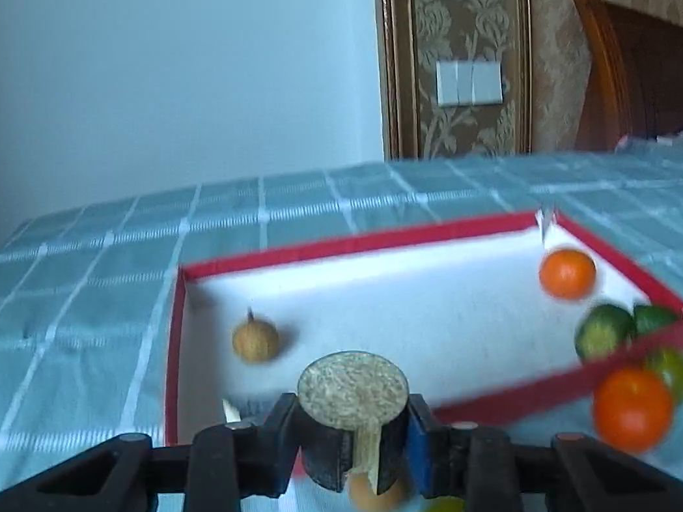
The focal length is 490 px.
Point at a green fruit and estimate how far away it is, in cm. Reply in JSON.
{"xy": [671, 372], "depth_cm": 21.8}
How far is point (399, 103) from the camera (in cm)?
88.4
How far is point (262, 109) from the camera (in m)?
0.858
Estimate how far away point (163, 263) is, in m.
0.443
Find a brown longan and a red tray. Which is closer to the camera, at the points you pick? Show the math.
Brown longan: pixel (256, 340), depth ≈ 28.2 cm
Red tray: pixel (505, 398), depth ≈ 22.0 cm
Depths: 22.0 < 28.2
Closer to the camera: red tray
